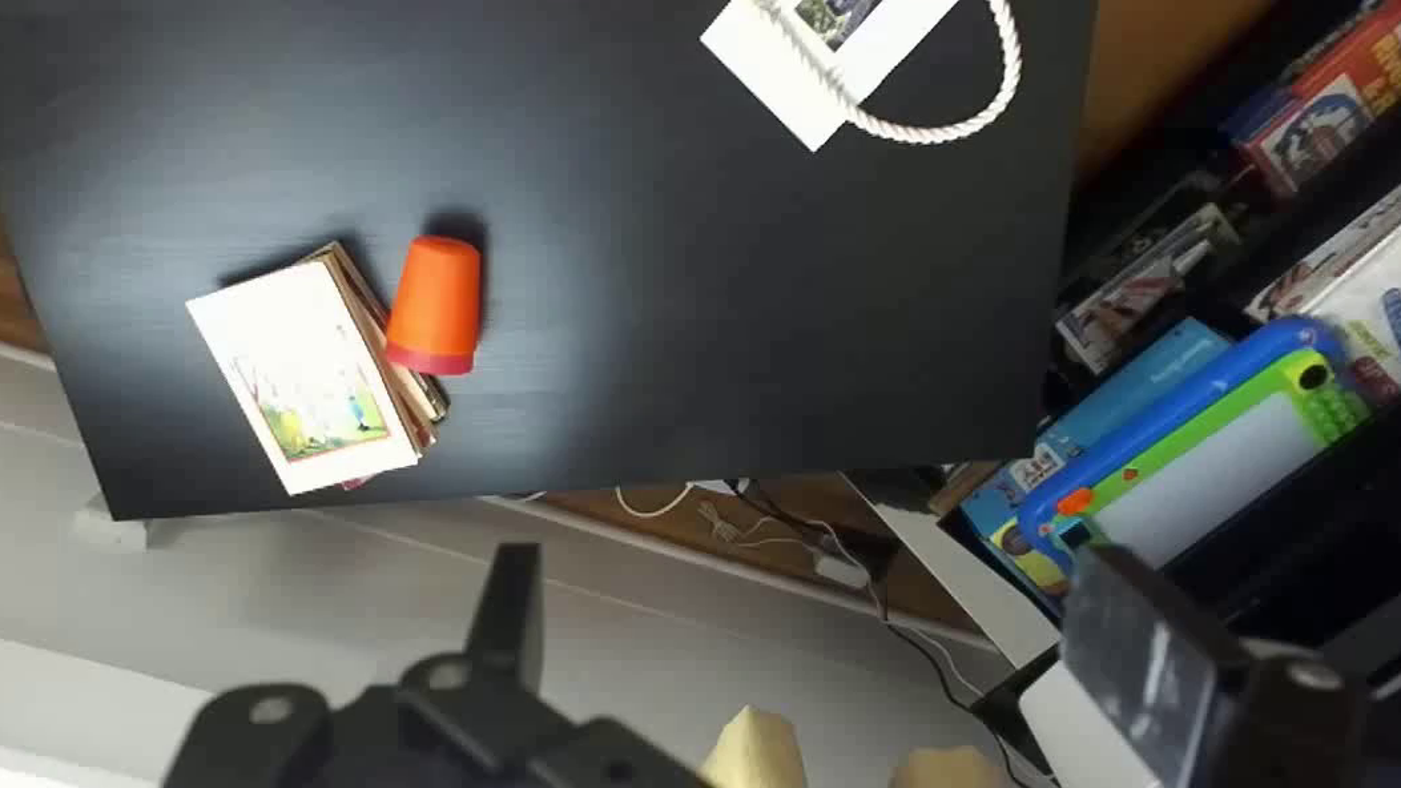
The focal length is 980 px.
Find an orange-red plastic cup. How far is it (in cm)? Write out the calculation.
Position in the image: (430, 334)
Edges: (425, 371), (451, 238)
Span in the image = √((451 - 425)² + (371 - 238)²) = 136 px
Real span ≈ 11.0 cm
Distance from the camera = focal length × real span / span in the image = 980 × 11.0 / 136 = 79.3 cm
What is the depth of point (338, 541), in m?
1.252
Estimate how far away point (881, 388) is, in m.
0.905
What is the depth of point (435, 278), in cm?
79.1
